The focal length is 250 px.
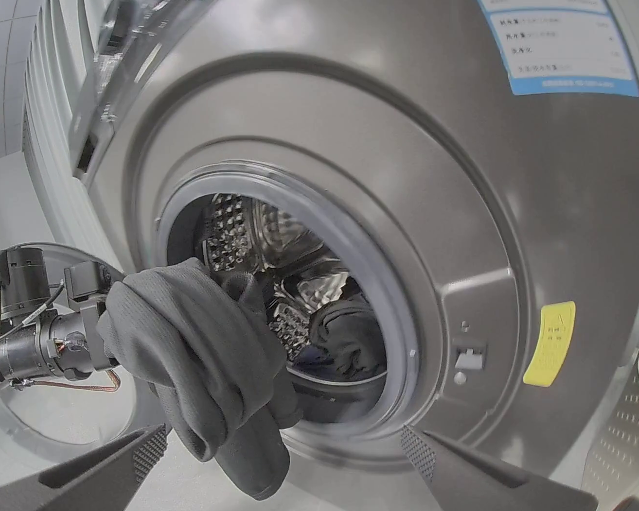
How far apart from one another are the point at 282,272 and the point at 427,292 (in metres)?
0.486

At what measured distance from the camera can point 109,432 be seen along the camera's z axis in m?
0.282

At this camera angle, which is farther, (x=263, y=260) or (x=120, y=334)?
(x=263, y=260)

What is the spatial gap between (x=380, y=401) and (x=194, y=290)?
0.177 m

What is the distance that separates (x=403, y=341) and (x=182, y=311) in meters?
0.147

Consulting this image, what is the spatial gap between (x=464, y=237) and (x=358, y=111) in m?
0.081

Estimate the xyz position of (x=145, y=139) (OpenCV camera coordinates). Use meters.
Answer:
(-0.161, -0.120, 0.203)

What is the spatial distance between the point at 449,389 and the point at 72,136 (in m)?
0.566

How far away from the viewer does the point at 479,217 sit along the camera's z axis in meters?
0.115

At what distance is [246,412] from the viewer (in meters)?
0.163

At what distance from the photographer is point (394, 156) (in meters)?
0.126

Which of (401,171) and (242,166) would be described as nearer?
(401,171)

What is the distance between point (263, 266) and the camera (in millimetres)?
619

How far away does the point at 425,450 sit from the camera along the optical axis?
0.246 feet

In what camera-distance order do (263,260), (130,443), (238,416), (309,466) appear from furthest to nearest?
(263,260) → (309,466) → (238,416) → (130,443)

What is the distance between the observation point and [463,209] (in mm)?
118

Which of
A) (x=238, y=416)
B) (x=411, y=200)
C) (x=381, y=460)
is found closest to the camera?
(x=411, y=200)

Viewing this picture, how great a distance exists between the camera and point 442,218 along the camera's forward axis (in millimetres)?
126

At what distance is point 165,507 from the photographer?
36.4 cm

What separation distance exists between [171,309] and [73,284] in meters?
0.116

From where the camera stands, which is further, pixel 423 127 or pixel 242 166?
pixel 242 166

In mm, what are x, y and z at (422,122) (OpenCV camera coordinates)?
(48, -62, 110)

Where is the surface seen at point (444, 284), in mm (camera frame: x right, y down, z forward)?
(71, 15, 139)
